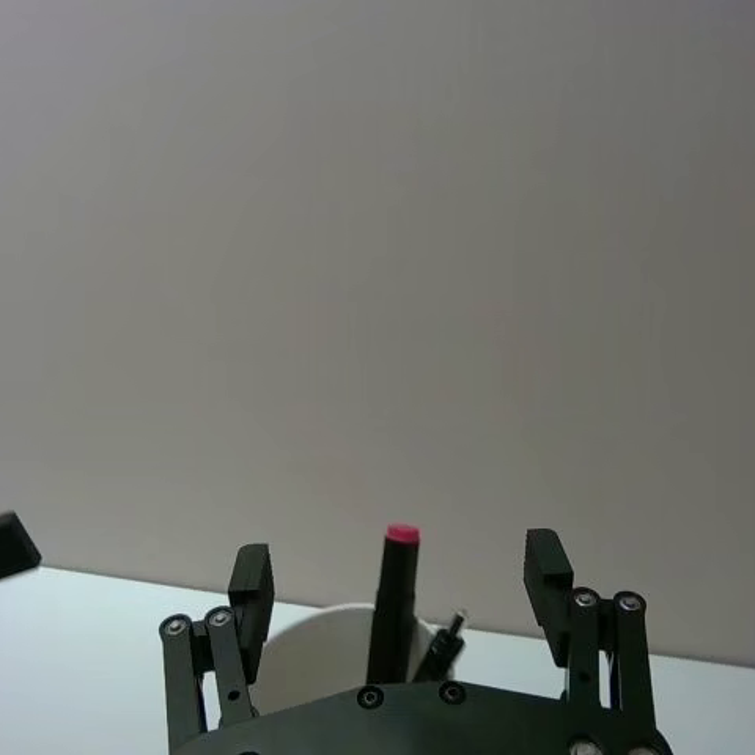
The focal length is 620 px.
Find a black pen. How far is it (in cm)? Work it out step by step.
Pixel: (395, 604)
Edge pixels: (375, 603), (414, 607)
Apparent span = sqrt((414 - 375)^2 + (607 - 603)^2) = 39 px
Real span ≈ 1.6 cm
Distance = focal length * real span / apparent span = 620 * 1.6 / 39 = 25.4 cm
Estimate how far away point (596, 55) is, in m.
0.280
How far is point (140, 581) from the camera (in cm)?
52.1
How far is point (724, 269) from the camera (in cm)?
29.2
